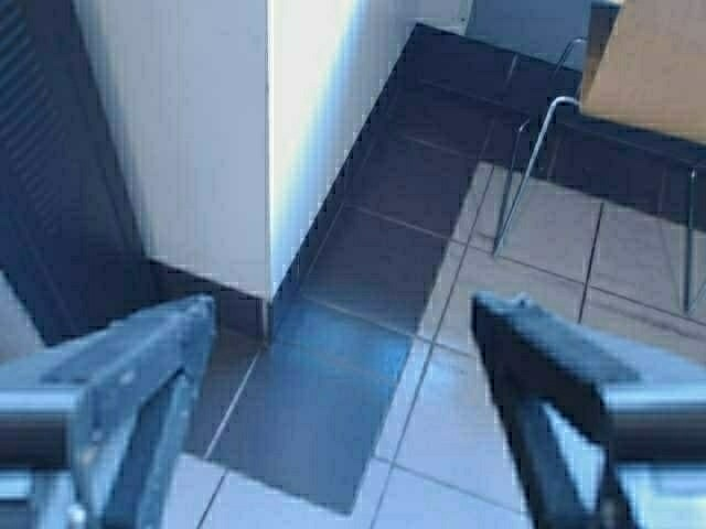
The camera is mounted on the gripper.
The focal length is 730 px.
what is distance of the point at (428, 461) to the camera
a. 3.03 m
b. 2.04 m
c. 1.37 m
c

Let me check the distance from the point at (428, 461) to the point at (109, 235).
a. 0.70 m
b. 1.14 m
a

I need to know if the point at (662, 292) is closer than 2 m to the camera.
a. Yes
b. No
a

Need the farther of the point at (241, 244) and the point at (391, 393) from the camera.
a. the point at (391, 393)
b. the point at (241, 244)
a

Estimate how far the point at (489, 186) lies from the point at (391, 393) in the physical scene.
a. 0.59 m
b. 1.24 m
a

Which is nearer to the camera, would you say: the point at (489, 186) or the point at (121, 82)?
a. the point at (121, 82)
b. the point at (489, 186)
a

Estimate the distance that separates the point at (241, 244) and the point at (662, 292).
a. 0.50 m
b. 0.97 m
b

